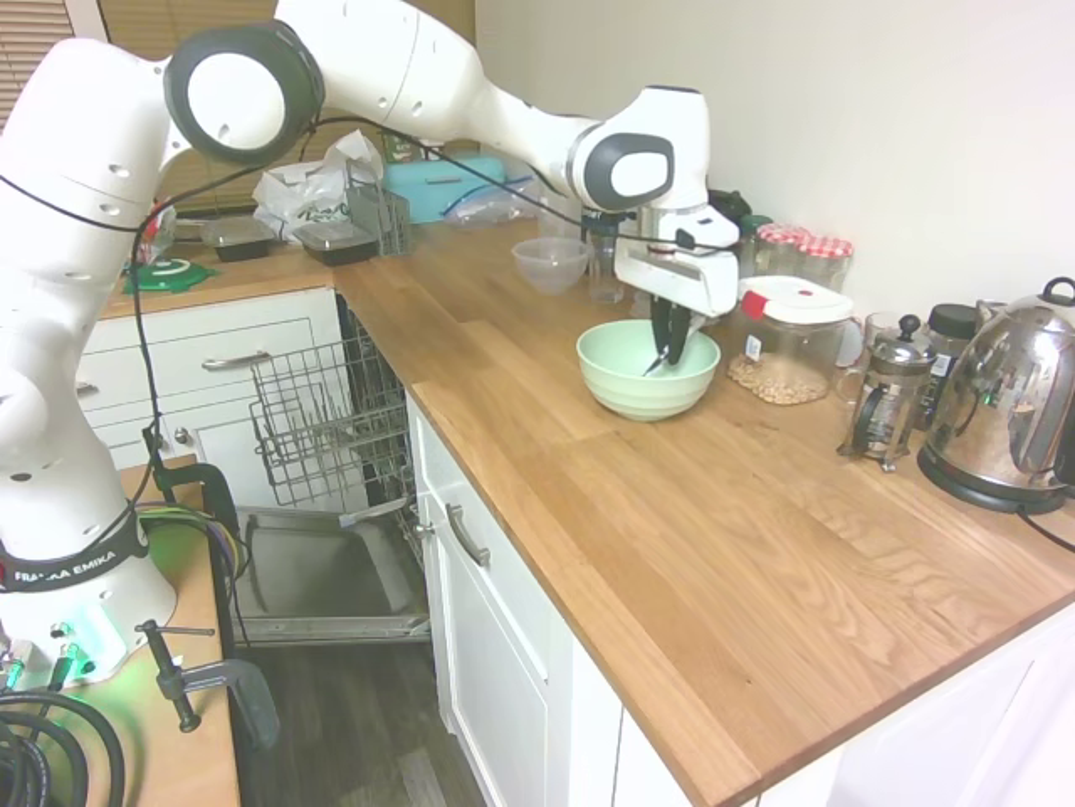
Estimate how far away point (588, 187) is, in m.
0.72
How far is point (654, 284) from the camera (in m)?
0.87
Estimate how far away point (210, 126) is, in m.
0.51
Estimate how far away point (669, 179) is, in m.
0.74
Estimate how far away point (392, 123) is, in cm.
63.2
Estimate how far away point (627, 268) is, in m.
0.91
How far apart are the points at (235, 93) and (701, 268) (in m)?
0.51
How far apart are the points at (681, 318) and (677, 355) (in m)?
0.06
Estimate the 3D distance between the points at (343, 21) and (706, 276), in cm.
45.7
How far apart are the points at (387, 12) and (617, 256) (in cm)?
44.3
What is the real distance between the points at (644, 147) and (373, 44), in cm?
29.5
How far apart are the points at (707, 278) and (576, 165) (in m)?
0.20
